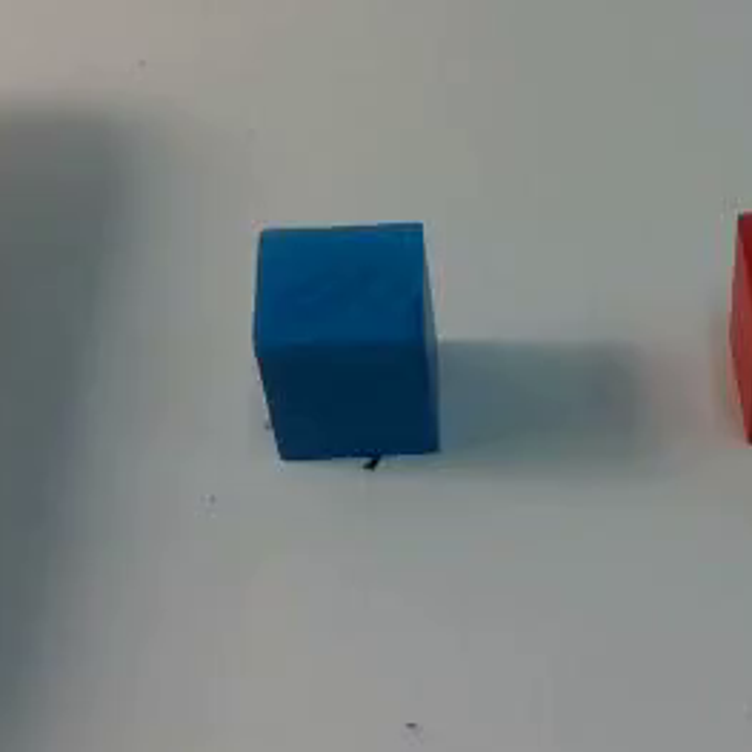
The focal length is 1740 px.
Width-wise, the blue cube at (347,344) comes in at 4.7cm.
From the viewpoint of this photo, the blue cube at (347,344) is 46.7cm away.
